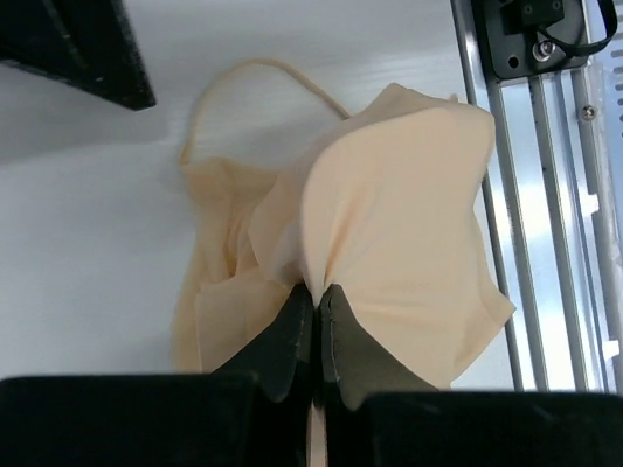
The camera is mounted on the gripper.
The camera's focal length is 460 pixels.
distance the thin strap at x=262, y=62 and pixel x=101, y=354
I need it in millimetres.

191

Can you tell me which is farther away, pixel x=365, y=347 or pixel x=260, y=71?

pixel x=260, y=71

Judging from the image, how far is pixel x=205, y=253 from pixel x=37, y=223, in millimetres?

91

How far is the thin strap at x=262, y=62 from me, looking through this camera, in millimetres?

265

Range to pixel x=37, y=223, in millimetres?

248

